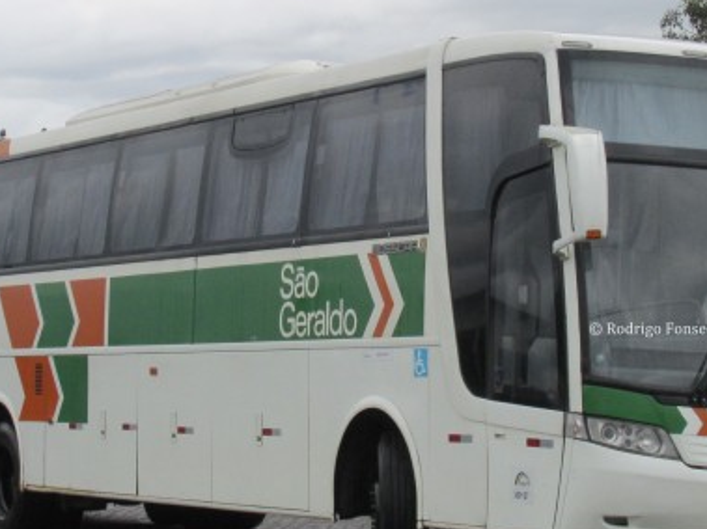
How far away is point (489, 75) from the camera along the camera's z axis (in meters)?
14.5

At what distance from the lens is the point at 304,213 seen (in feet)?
54.3

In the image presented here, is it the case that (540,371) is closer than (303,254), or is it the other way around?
(540,371)

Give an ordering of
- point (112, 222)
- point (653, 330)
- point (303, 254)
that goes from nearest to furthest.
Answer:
1. point (653, 330)
2. point (303, 254)
3. point (112, 222)

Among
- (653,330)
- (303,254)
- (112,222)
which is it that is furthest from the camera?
(112,222)

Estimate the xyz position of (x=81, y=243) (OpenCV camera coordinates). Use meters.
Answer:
(-2.41, -0.19, 20.40)

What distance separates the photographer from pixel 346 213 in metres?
16.0

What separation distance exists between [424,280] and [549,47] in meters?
1.84

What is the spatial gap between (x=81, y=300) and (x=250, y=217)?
3.38 metres

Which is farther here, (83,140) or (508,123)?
(83,140)

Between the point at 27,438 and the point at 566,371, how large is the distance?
8.89m

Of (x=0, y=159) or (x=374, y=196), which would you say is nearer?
(x=374, y=196)

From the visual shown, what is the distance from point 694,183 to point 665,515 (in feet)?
6.71

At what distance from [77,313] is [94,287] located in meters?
0.41

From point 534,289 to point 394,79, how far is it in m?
2.40

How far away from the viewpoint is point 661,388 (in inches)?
527

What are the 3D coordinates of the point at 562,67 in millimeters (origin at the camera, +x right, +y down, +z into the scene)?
(1268, -1195, 13924)

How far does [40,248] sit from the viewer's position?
69.6 feet

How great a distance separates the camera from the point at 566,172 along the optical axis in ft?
44.4

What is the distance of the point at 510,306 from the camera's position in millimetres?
14045

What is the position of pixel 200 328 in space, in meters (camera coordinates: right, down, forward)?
(-1.21, 0.51, 18.15)

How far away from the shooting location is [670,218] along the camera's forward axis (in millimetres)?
13727

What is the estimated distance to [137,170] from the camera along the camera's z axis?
19.6 m
